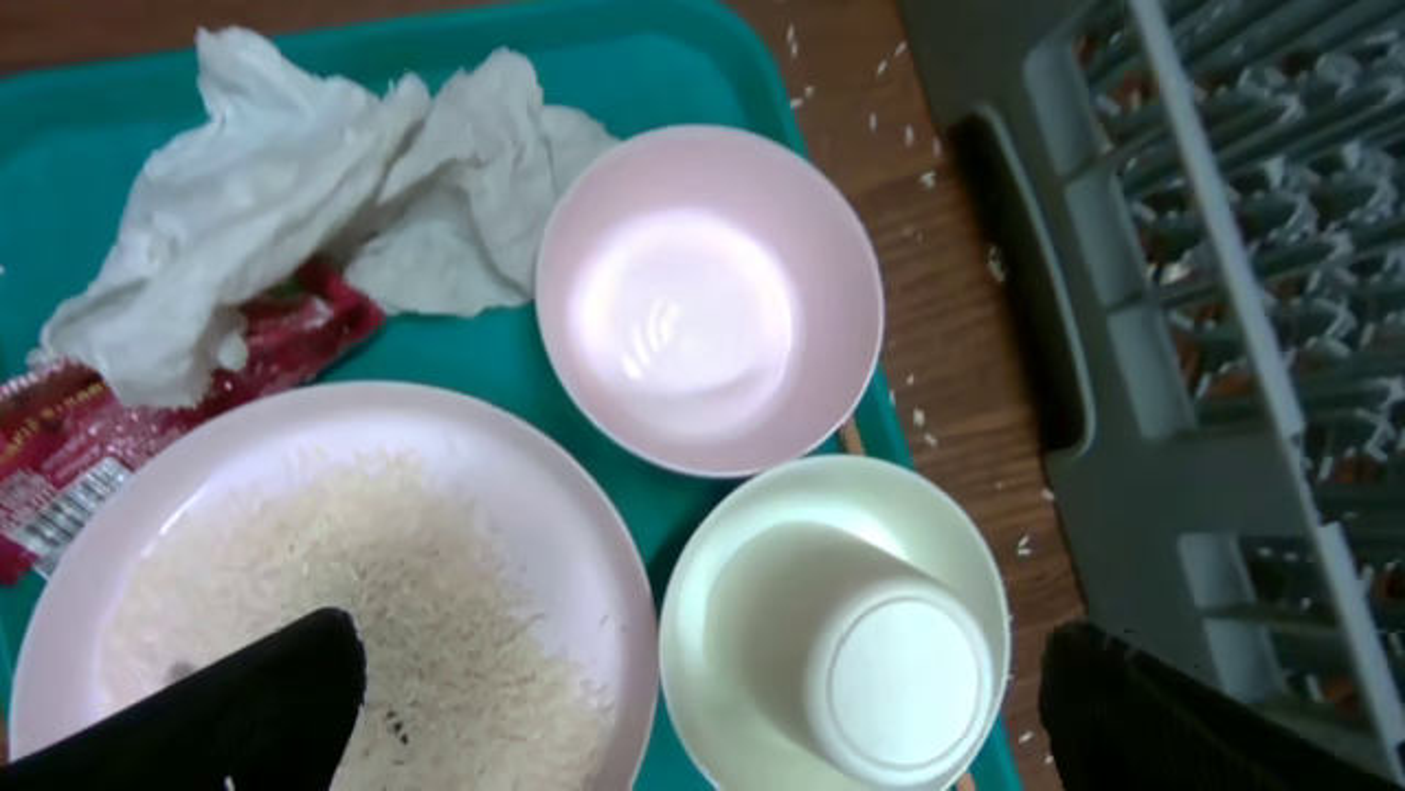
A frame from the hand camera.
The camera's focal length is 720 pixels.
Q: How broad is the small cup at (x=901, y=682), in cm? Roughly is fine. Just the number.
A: 6
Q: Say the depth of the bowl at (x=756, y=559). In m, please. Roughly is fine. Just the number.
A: 0.23
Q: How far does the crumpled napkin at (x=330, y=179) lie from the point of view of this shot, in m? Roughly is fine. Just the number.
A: 0.21
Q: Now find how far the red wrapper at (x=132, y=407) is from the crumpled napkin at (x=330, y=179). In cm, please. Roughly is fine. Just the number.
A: 8
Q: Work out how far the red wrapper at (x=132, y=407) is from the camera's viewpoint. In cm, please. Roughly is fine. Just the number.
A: 20
